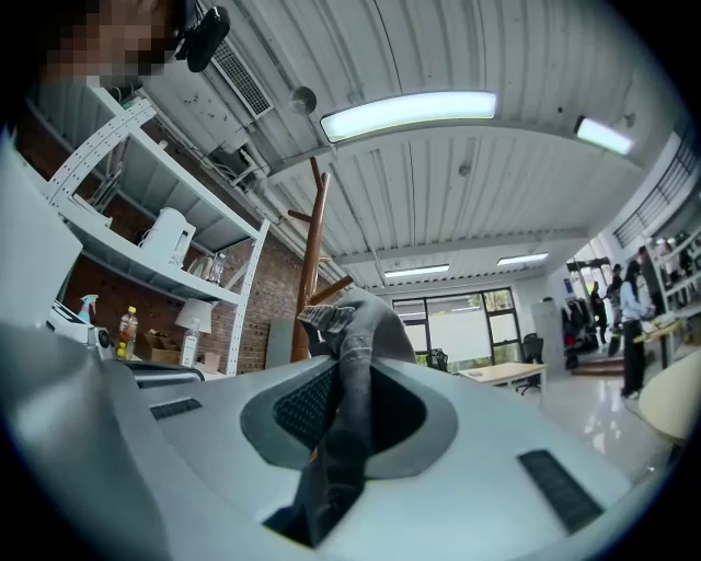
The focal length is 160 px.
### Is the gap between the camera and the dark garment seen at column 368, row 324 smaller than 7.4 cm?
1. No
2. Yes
1

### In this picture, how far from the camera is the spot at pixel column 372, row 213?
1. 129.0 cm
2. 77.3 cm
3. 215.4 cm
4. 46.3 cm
3

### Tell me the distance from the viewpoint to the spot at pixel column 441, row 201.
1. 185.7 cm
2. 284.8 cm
1

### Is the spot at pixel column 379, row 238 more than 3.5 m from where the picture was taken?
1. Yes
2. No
2

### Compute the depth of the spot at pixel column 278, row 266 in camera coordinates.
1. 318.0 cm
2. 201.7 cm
2

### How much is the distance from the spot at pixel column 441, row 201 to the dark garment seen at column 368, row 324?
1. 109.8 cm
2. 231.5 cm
2

